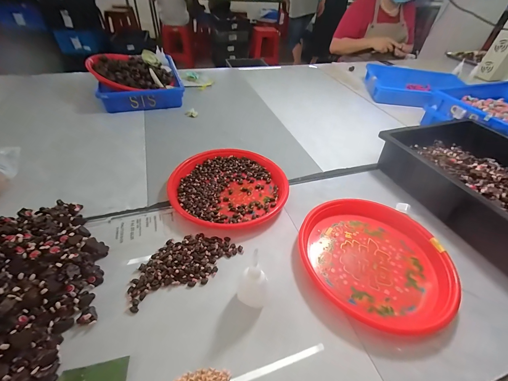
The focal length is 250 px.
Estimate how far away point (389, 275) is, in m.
0.396
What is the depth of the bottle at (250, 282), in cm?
32.2
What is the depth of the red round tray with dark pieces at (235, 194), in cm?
52.4
